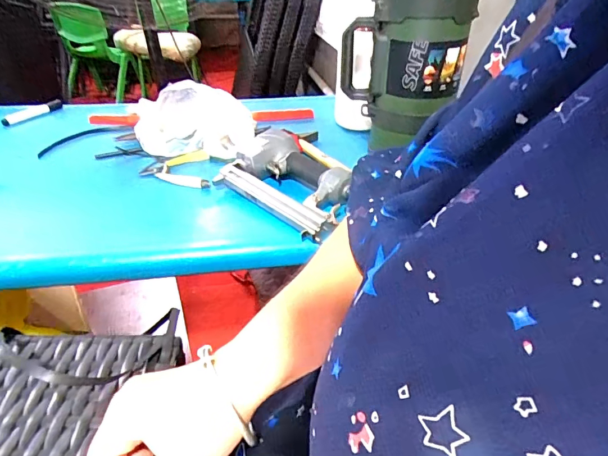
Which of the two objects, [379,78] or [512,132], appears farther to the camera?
[379,78]

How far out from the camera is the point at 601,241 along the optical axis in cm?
12.5

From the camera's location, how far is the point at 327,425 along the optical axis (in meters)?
0.17

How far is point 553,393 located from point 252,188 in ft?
1.73

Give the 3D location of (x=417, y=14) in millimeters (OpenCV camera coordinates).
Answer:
(159, -300, 560)

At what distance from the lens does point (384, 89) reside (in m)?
0.65

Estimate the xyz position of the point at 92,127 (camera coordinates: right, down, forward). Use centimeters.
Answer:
(-44.5, -21.3, 83.8)

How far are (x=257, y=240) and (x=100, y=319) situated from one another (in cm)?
73.6

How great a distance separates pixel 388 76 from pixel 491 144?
49.9 cm

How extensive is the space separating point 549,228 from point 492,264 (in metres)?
0.02

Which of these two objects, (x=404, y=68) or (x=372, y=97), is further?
(x=372, y=97)

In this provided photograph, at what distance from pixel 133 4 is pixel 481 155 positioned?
1203 millimetres

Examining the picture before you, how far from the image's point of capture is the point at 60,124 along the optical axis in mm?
845

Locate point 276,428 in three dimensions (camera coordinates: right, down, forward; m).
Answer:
(-0.019, 0.140, 0.277)

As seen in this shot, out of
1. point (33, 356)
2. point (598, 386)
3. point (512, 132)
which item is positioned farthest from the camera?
point (33, 356)

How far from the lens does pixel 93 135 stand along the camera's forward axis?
2.690ft

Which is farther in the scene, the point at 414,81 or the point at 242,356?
the point at 414,81

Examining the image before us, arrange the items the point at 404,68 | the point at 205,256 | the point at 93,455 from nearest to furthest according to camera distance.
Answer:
the point at 93,455 < the point at 205,256 < the point at 404,68

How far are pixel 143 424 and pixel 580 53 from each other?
28.9cm

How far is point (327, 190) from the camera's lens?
588 millimetres

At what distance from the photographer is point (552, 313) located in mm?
127

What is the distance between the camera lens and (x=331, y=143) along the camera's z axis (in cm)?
82.5

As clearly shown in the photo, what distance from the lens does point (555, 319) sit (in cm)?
12.5
